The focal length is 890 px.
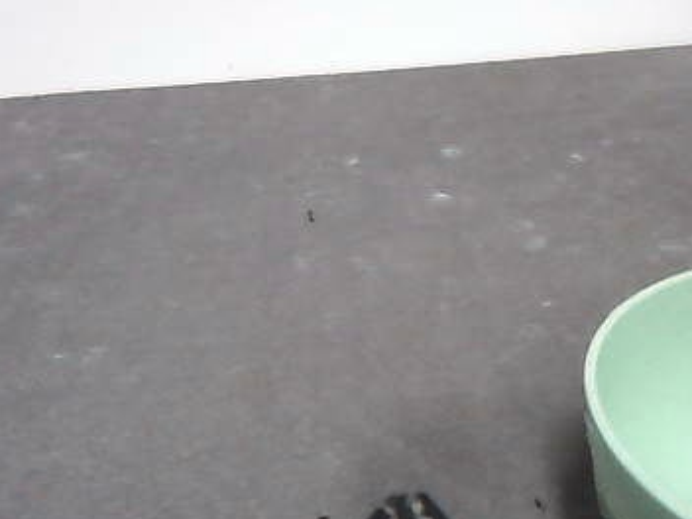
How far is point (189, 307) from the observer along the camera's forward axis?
43.6 cm

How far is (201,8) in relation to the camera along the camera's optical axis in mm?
759

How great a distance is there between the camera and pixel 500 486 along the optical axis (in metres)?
0.30

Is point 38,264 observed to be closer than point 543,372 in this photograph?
No

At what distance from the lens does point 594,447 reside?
224 mm

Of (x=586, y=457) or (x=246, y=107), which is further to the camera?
(x=246, y=107)

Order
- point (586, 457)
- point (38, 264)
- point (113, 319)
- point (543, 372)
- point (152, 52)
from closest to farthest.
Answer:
point (586, 457), point (543, 372), point (113, 319), point (38, 264), point (152, 52)

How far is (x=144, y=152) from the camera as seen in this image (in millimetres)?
643

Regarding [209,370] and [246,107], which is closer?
[209,370]

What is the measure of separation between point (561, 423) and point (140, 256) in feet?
0.84

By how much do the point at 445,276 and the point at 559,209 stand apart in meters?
0.10

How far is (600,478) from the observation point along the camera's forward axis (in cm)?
22.7

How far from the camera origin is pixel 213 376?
38.1 cm

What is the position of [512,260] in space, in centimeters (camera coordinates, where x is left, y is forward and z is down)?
(-8.5, 45.6, 0.0)

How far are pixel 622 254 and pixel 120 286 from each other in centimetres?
25.6

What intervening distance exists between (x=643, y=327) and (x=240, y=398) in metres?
0.17

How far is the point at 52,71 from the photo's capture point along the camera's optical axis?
77.3 centimetres

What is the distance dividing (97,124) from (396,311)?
1.247ft

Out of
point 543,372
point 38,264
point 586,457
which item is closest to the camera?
point 586,457

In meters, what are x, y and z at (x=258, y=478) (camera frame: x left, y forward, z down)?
(0.032, 0.319, 0.079)

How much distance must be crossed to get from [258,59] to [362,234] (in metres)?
0.33

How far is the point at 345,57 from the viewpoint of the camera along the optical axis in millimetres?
785

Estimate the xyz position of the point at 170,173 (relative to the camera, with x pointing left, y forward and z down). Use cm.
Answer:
(11.5, 60.3, -5.5)
